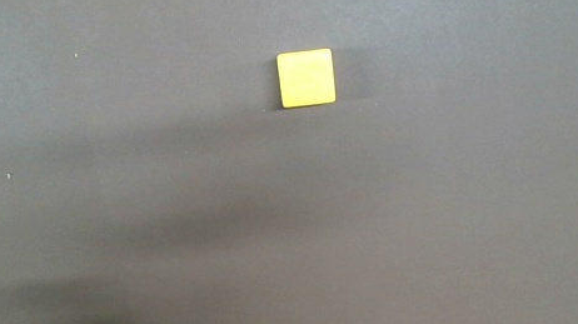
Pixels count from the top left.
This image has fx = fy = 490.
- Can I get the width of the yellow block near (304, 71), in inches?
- ~1.9 inches
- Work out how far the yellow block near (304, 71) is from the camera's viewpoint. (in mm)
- ~452 millimetres
